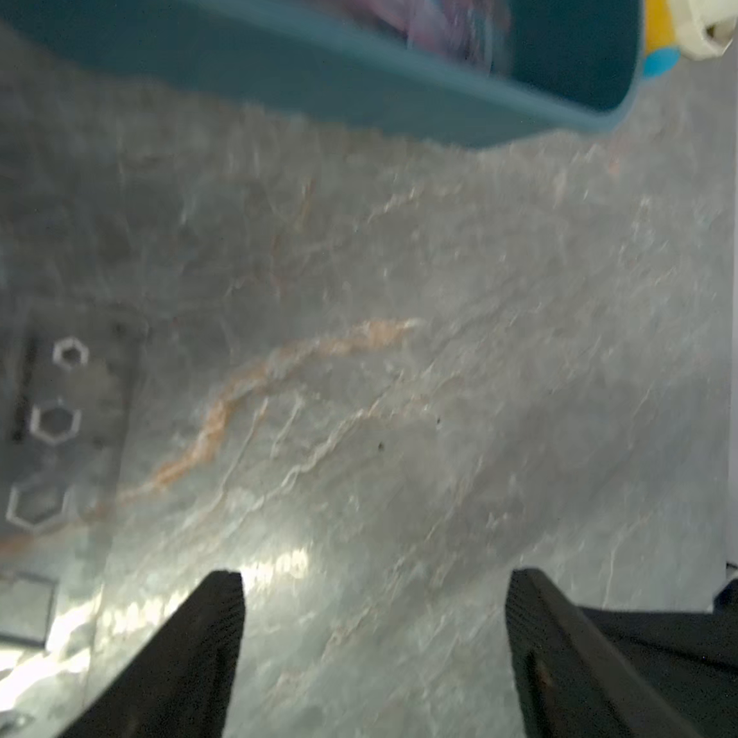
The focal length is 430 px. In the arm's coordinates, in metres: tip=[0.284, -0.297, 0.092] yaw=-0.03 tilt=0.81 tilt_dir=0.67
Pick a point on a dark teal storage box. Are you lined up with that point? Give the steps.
Dark teal storage box: at (74, 6)
Where the gripper would land if lowered vertically: (240, 507)
Offset right in the picture ≈ -0.053 m
Offset up in the picture ≈ 0.117 m
Picture right, in the arm's axes = (cos(yaw), sin(yaw)) = (cos(-0.03), sin(-0.03)) = (1.000, -0.030)
Picture up, in the arm's axes = (-sin(yaw), cos(yaw)) = (0.030, 1.000)
Move = offset right * picture right + offset up * picture up = -0.053 * (1.000, -0.030) + 0.117 * (0.030, 1.000) = (-0.049, 0.119) m
Goal = tip + move = (0.284, -0.297) + (-0.049, 0.119) = (0.235, -0.178) m
Length of the move = sqrt((-0.049)^2 + 0.119^2) = 0.129 m
Lined up (within 0.02 m)? 0.129 >= 0.02, so no
